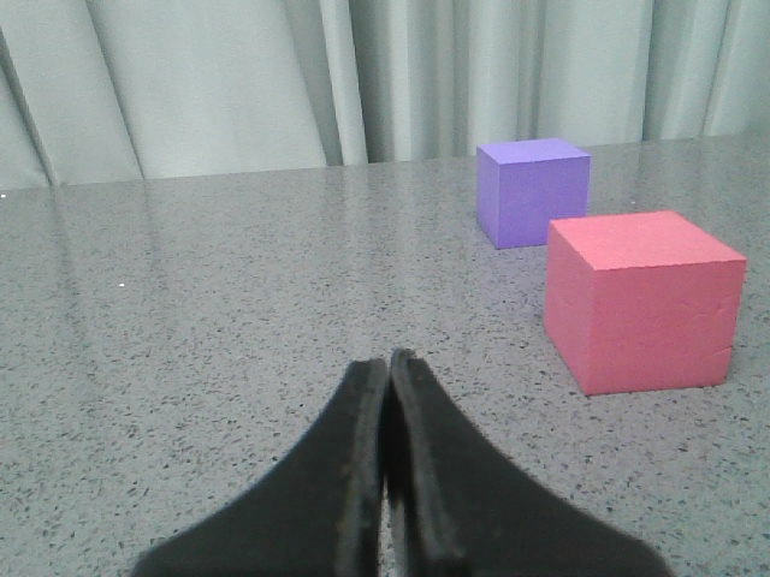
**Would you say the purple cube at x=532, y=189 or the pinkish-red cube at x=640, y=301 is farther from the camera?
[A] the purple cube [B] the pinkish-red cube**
A

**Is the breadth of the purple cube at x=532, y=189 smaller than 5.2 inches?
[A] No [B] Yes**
B

